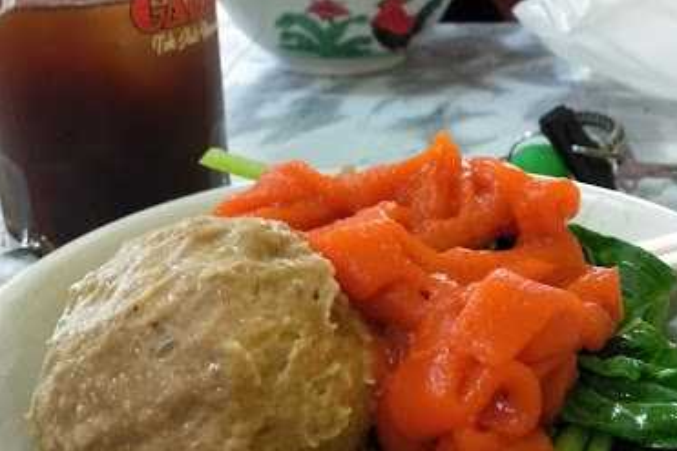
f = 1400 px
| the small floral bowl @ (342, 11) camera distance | 30.4 in |
